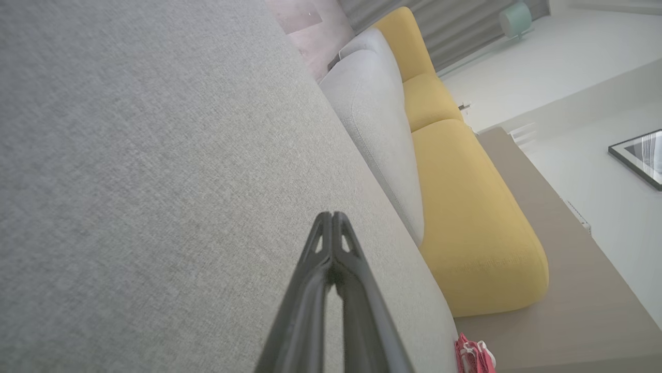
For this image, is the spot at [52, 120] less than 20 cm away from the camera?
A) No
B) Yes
B

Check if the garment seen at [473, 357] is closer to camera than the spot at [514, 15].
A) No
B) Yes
B

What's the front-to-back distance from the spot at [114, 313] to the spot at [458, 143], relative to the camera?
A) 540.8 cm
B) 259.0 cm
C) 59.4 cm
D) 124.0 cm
D

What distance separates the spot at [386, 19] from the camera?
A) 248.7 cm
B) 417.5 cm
A

